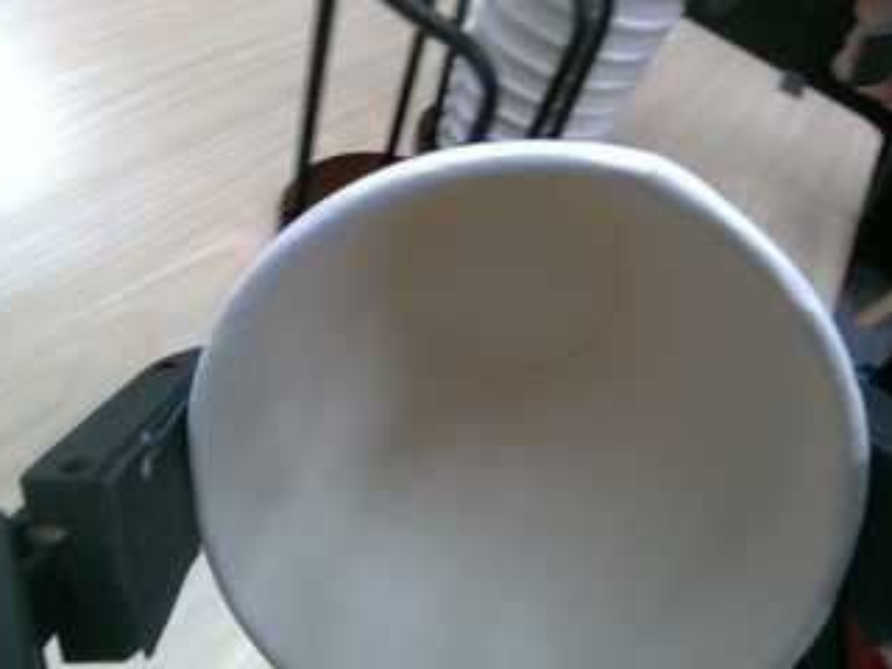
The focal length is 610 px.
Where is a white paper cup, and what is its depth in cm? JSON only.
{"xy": [528, 436], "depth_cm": 12.3}
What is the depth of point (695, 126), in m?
0.443
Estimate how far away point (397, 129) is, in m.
0.291
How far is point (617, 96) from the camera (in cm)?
28.0
